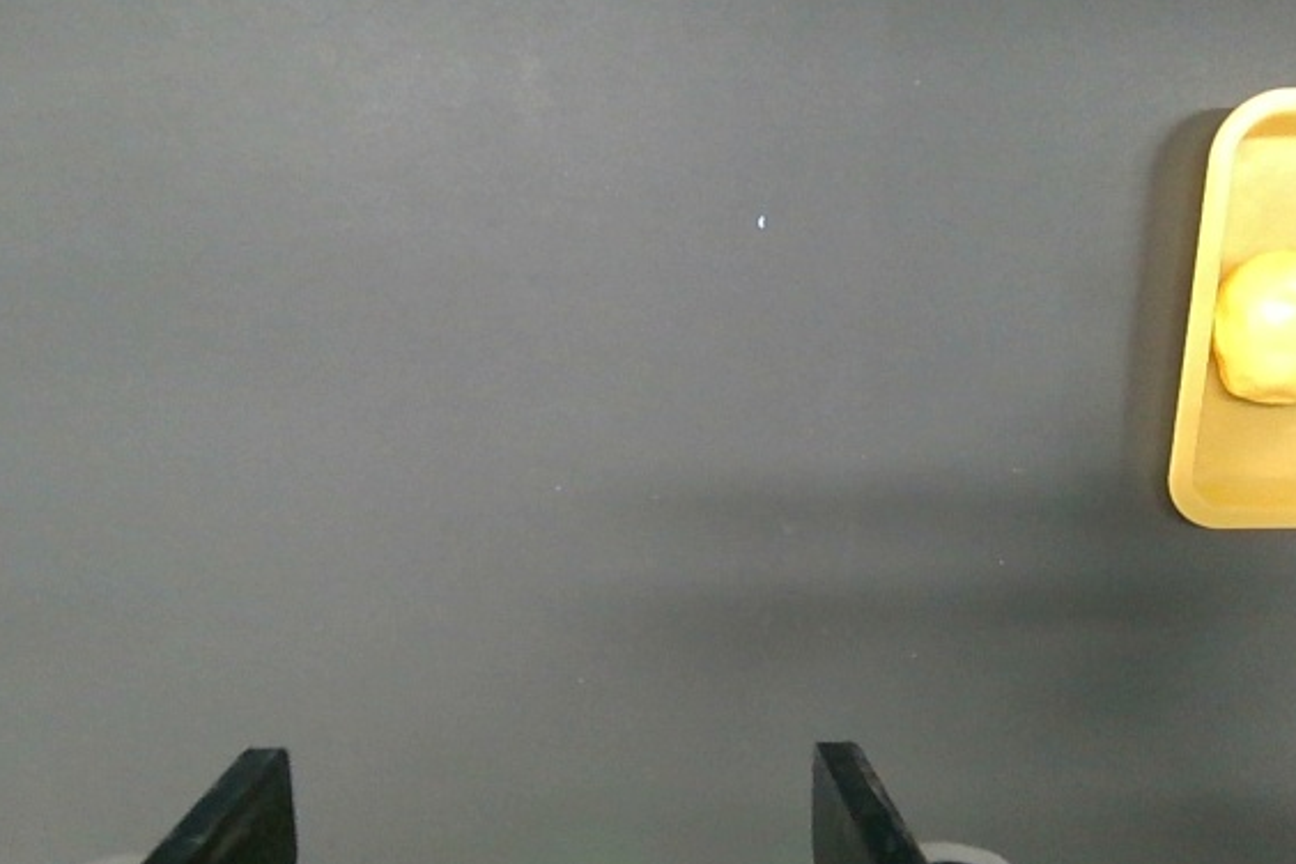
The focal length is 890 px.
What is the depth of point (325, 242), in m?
0.584
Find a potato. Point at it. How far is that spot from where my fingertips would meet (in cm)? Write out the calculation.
Where the fingertips would meet: at (555, 803), depth ≈ 16.4 cm
Potato: at (1276, 325), depth ≈ 52.3 cm
Forward = object depth - fingertip depth = 52.3 - 16.4 = 35.9 cm
Right of the fingertips ≈ 40.4 cm
Down from the fingertips ≈ -14.6 cm
Straight-line distance = √(forward² + right² + down²) = √(35.9² + 40.4² + (-14.6)²) = 56.0 cm
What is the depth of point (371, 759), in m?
0.681
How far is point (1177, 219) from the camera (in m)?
0.552
